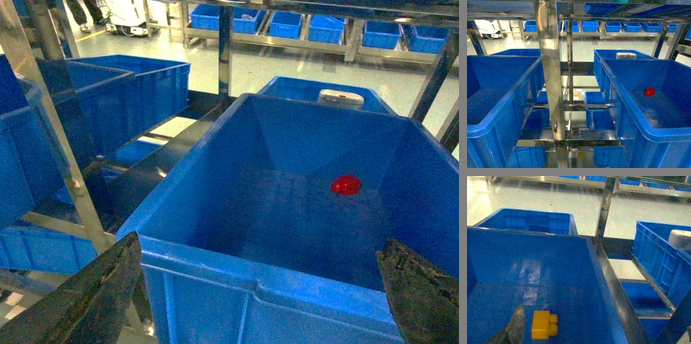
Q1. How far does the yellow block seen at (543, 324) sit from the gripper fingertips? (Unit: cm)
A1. About 37.2cm

